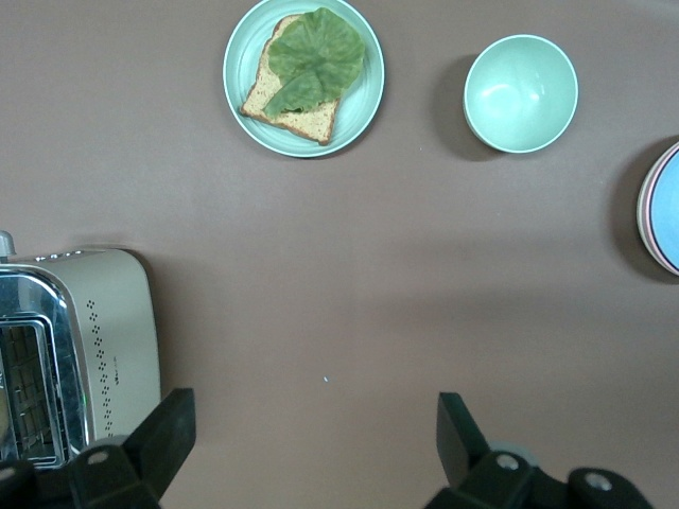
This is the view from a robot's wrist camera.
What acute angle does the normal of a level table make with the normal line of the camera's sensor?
roughly 6°
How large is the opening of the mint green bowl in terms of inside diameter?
roughly 126 mm
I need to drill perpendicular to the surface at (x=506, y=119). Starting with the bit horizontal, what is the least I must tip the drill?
roughly 80°
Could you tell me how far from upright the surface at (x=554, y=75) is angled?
roughly 26°
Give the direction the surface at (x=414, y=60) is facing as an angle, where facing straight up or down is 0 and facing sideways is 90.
roughly 0°
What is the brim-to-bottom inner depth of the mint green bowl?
roughly 47 mm
